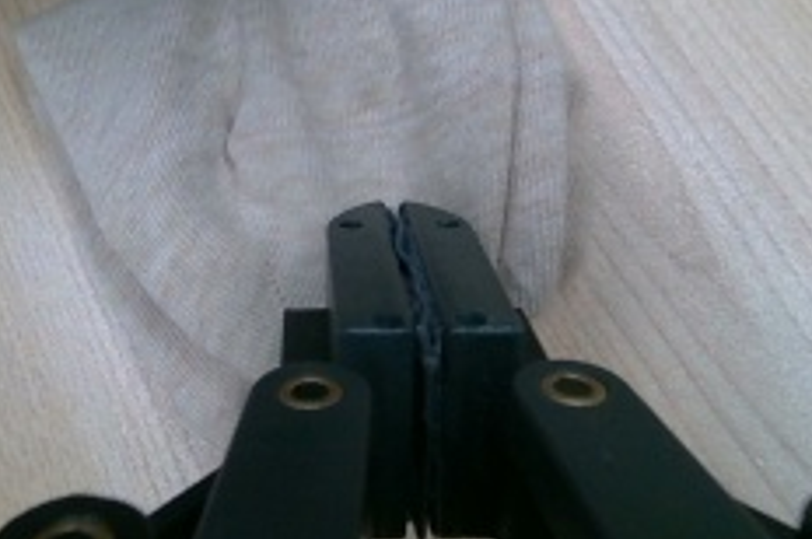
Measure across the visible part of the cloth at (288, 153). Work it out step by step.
Physical span ~ 8.8 cm
Opposite edges: (99, 244), (550, 28)
Apparent span = sqrt((550 - 99)**2 + (244 - 28)**2) = 500 px
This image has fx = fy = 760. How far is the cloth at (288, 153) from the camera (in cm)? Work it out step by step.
Distance from the camera = focal length * physical span / apparent span = 760 * 8.8 / 500 = 13.4 cm
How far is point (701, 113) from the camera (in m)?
0.126
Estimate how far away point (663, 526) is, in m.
0.049
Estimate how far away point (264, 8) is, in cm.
13.9
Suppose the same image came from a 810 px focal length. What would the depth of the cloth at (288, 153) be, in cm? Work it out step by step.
Distance from the camera = focal length * physical span / apparent span = 810 * 8.8 / 500 = 14.3 cm
